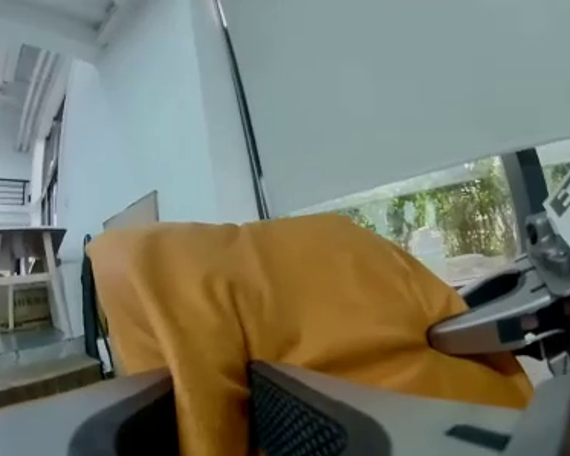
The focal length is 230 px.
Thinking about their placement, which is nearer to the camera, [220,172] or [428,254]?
[428,254]

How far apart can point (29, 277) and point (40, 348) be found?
0.45 metres

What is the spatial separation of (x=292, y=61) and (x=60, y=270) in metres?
1.77

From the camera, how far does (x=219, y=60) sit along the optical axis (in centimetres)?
95.4

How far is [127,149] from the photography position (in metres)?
1.03

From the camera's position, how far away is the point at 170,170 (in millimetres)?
839

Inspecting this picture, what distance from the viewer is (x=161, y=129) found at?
0.89 m

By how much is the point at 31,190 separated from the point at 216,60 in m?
6.45

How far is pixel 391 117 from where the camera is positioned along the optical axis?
72.1 cm

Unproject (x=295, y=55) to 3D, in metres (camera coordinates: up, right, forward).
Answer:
(0.714, 0.075, 0.876)

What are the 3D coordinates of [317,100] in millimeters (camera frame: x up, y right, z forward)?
(477, 134, 841)

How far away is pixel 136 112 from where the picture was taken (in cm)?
100.9

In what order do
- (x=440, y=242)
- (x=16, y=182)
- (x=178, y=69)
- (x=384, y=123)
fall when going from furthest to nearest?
1. (x=16, y=182)
2. (x=178, y=69)
3. (x=384, y=123)
4. (x=440, y=242)

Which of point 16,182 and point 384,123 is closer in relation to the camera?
point 384,123

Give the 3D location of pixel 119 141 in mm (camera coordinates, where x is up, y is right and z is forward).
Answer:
(532, -920, 1085)

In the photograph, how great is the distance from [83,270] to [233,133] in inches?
50.19

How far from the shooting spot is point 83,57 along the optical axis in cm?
132.5

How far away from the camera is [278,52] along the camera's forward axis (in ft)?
2.99

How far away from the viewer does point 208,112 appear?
78.0cm

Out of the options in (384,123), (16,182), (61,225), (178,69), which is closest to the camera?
(384,123)

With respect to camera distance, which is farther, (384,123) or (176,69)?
(176,69)

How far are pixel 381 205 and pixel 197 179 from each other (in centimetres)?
64.3

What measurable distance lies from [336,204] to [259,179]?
0.33 m
